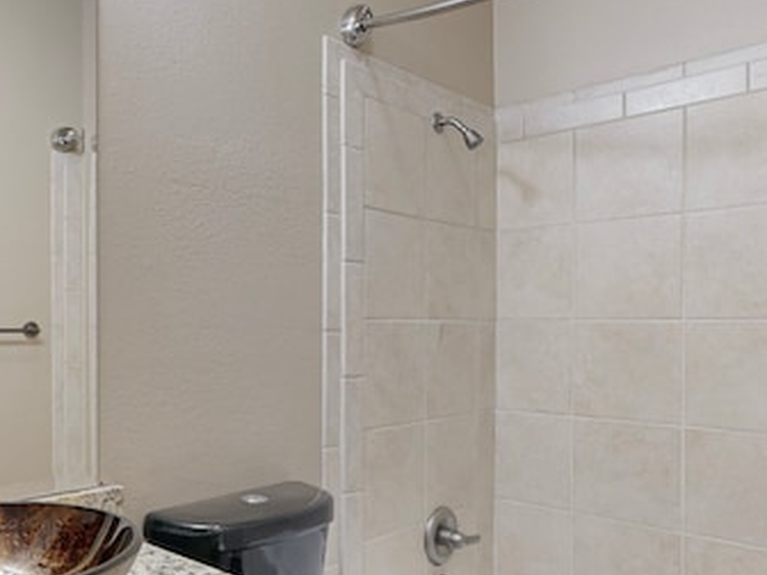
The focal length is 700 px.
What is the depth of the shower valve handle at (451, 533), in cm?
195.6
